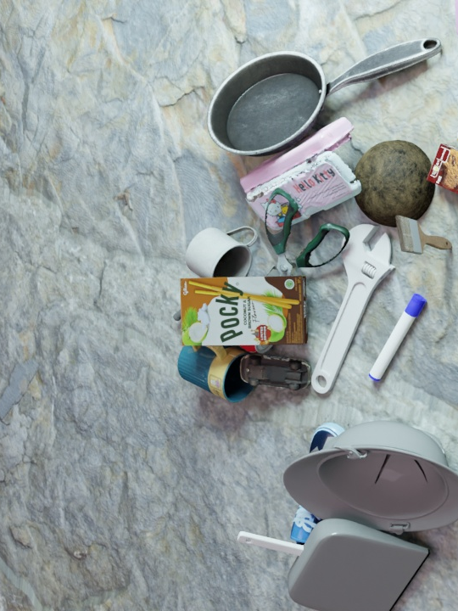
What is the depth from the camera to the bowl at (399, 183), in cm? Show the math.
Edges: (393, 140), (393, 227)
Actual size parallel to the image plane ≈ 12.0 cm
Size in pixels = 227 - 140 = 87 px
Focal length ≈ 780 px
Distance from the camera = focal length * actual size / size in pixels = 780 * 12.0 / 87 = 107.6 cm
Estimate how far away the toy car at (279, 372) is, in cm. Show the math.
Edges: (239, 367), (310, 376)
Actual size parallel to the image plane ≈ 11.1 cm
Size in pixels = sqrt((310 - 239)^2 + (376 - 367)^2) = 72 px
Distance from the camera = focal length * actual size / size in pixels = 780 * 11.1 / 72 = 120.2 cm
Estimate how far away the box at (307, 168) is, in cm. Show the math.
Edges: (244, 193), (352, 127)
Actual size parallel to the image plane ≈ 18.3 cm
Size in pixels = sqrt((352 - 244)^2 + (193 - 127)^2) = 127 px
Distance from the camera = focal length * actual size / size in pixels = 780 * 18.3 / 127 = 112.4 cm
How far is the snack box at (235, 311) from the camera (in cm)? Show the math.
Edges: (179, 313), (306, 309)
Actual size parallel to the image plane ≈ 18.9 cm
Size in pixels = sqrt((306 - 179)^2 + (313 - 309)^2) = 127 px
Distance from the camera = focal length * actual size / size in pixels = 780 * 18.9 / 127 = 116.1 cm
